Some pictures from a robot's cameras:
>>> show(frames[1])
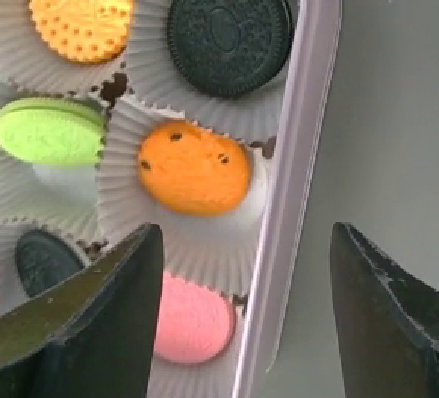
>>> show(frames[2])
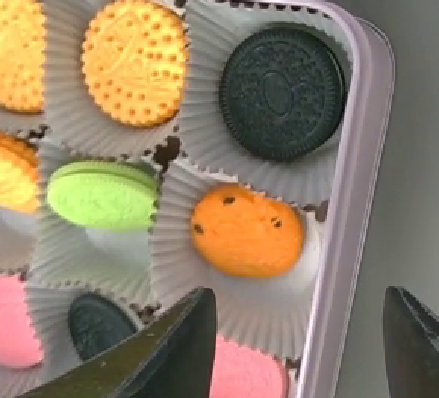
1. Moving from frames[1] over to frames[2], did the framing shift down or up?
up
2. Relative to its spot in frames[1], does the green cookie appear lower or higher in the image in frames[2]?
lower
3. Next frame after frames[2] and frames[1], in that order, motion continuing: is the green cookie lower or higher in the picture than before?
higher
